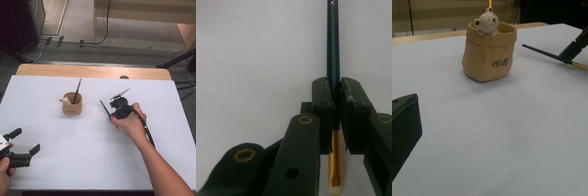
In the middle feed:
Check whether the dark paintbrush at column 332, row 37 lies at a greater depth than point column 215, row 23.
nope
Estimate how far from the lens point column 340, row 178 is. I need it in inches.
4.1 in
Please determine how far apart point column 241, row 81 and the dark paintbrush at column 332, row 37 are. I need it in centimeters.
7.1 cm
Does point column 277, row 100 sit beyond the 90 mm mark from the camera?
yep
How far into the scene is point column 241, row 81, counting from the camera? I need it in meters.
0.132 m
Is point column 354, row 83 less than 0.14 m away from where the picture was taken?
yep
